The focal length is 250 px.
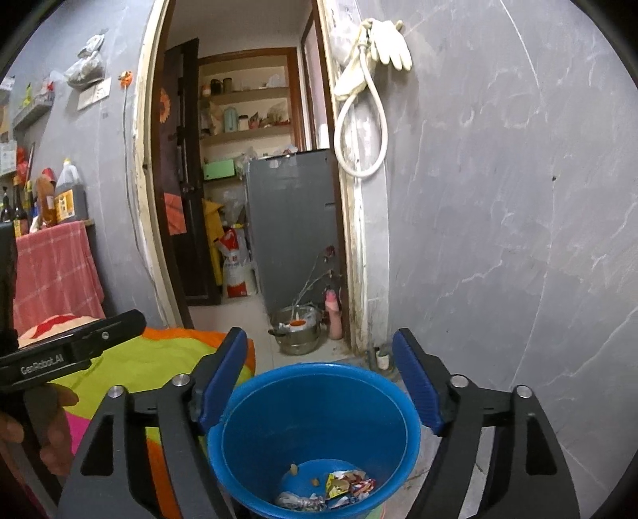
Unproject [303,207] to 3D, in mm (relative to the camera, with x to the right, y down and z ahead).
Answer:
(-62, -281, 1144)

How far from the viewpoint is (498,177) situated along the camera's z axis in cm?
34.8

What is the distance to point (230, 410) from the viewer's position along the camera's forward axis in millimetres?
289

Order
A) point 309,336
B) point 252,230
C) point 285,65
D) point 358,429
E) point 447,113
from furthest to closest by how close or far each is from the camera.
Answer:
point 285,65 > point 252,230 > point 309,336 > point 447,113 > point 358,429

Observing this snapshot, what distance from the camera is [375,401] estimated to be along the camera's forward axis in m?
0.32

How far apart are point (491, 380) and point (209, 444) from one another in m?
0.56

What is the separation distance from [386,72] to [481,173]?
48.9 cm

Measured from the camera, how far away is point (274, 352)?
1.07m

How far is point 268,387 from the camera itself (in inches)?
13.81

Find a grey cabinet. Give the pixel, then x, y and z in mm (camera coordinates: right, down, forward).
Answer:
(293, 224), at (-108, -200, 1152)

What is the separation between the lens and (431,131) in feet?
1.64

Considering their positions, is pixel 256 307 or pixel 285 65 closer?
pixel 256 307

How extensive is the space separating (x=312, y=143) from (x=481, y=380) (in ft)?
6.04

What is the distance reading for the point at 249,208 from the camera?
1.08 m

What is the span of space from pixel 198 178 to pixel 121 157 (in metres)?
0.88

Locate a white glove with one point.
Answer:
(389, 44)

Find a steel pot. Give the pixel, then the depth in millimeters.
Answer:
(297,331), 990 millimeters

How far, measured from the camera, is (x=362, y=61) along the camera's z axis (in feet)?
1.71

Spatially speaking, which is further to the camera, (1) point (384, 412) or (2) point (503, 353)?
(2) point (503, 353)

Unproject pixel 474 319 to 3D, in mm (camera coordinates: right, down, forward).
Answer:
(365, 123, 473)
